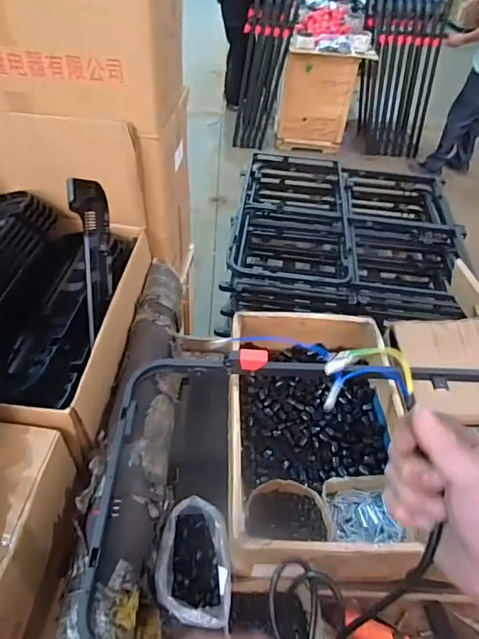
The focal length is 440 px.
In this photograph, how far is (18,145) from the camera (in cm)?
96.2

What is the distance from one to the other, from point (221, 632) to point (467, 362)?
30.48 inches

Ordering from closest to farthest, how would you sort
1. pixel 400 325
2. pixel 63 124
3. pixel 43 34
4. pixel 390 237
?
pixel 43 34
pixel 63 124
pixel 400 325
pixel 390 237

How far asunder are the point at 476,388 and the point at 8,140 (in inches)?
46.12

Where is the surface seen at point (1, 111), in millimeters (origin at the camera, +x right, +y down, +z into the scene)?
(-493, -431, 903)

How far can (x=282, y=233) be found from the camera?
2160 millimetres

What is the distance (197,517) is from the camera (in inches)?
32.61

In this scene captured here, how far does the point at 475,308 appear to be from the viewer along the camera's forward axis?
1.141 m

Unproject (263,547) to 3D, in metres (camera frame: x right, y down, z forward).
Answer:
(0.038, 0.359, 0.685)

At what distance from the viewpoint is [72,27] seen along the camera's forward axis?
79.9cm

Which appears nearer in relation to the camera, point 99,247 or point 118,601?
point 118,601

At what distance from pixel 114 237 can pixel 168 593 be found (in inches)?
29.10

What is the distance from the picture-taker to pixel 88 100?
2.872ft

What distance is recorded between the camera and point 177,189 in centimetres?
115.9

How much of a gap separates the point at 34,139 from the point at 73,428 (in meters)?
0.633

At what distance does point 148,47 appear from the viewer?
80.2cm

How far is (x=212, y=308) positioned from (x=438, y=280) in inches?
43.72

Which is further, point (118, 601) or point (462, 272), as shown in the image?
point (462, 272)

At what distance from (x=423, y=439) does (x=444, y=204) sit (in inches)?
83.94

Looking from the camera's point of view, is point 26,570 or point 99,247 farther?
point 99,247

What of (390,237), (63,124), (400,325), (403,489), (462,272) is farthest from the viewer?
(390,237)

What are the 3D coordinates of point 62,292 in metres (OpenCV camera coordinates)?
(-0.395, -0.061, 0.971)

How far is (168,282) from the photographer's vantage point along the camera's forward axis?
43.42 inches
